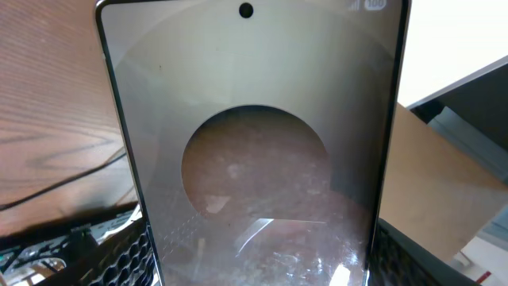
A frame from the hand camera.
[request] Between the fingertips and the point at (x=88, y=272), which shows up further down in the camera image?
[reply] The point at (x=88, y=272) is further down in the camera image.
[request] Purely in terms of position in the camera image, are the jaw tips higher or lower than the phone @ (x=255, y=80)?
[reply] In the camera image, the jaw tips appear lower than the phone @ (x=255, y=80).
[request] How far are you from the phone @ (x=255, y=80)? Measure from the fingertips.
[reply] I'd put it at 5.6 cm.
